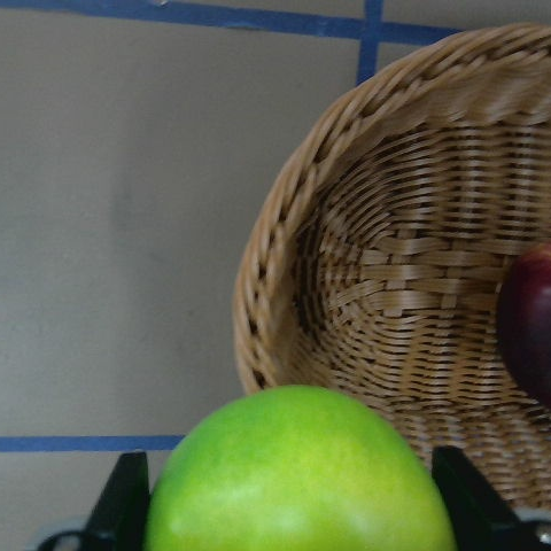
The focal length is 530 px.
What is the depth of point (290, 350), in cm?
28.7
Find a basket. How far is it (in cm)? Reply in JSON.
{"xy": [468, 155], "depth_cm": 28.9}
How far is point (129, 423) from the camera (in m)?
0.314
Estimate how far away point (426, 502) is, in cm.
12.5
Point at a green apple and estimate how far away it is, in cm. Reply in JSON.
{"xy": [295, 467], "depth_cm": 11.9}
